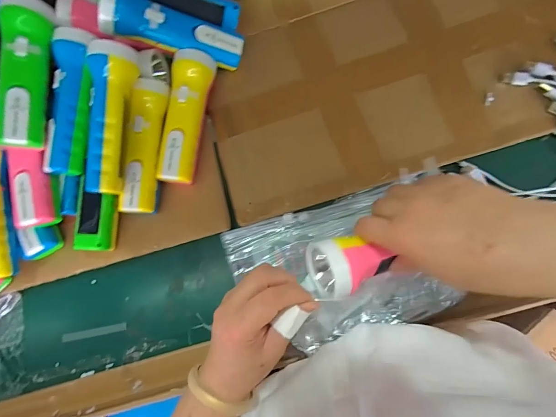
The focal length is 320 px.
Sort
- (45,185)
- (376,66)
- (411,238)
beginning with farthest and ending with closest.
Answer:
1. (376,66)
2. (45,185)
3. (411,238)

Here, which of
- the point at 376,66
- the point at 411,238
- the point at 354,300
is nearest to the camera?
the point at 411,238

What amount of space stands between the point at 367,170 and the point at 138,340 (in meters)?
0.359

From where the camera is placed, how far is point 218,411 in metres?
0.284

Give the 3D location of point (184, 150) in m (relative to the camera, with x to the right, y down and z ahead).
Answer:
(-0.112, -0.070, 0.387)

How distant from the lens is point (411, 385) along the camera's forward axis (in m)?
0.260

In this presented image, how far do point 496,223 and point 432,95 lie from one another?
0.244 metres

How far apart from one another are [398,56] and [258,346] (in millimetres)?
378

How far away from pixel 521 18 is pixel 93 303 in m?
0.647

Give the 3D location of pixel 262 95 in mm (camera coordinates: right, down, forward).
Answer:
(-20, -147, 420)

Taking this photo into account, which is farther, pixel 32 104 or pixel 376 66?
pixel 376 66

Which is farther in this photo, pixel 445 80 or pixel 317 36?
pixel 317 36

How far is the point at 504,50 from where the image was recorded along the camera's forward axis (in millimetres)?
389

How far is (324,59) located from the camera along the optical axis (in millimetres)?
428

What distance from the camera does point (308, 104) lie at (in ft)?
1.359

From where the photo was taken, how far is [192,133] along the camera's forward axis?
391mm

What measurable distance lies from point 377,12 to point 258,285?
1.288ft

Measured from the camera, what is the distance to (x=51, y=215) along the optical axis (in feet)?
1.202

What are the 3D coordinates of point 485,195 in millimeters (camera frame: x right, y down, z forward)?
(139, -9, 213)

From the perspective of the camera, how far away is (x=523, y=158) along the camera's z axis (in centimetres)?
37.9

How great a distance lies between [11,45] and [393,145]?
43.4 cm

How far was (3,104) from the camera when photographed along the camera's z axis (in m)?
0.336
